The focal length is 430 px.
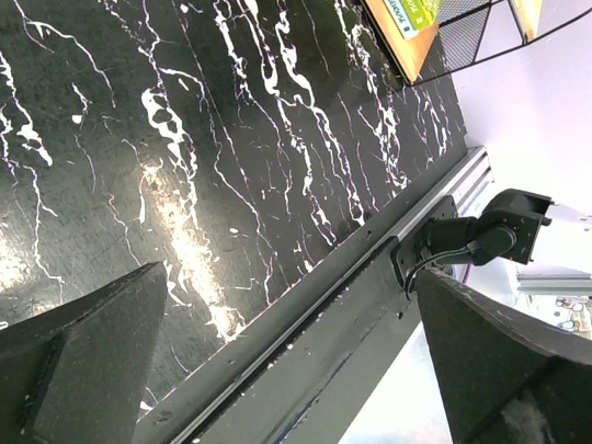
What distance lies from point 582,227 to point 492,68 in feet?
1.325

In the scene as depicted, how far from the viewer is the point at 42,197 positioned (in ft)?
0.844

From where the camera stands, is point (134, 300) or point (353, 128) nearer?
point (134, 300)

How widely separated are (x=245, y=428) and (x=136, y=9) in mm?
334

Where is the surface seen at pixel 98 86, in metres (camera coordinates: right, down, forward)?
(-0.134, -0.092, 0.288)

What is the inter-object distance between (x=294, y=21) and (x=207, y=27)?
118 millimetres

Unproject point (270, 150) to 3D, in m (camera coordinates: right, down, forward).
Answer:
(-0.024, -0.066, 0.398)

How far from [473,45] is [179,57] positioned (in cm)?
42.5

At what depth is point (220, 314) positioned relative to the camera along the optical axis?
1.120ft

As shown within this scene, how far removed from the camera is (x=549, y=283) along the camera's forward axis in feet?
2.718

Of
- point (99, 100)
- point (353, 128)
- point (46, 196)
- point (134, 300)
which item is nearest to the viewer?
point (134, 300)

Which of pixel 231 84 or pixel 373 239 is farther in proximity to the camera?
pixel 373 239

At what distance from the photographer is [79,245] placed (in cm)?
27.0

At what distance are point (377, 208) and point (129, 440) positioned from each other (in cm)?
43.2

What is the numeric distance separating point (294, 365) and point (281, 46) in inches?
12.12

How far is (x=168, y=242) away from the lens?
12.39 inches

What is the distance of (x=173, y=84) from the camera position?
331 mm

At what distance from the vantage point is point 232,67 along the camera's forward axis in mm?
376

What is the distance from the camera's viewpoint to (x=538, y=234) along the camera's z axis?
0.467 m

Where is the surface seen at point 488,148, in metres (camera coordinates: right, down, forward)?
(0.365, -0.139, 0.804)

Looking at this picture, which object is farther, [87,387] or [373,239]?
[373,239]

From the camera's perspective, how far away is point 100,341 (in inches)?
3.86

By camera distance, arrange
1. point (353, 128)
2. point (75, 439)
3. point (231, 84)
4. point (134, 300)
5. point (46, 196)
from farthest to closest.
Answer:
point (353, 128)
point (231, 84)
point (46, 196)
point (134, 300)
point (75, 439)
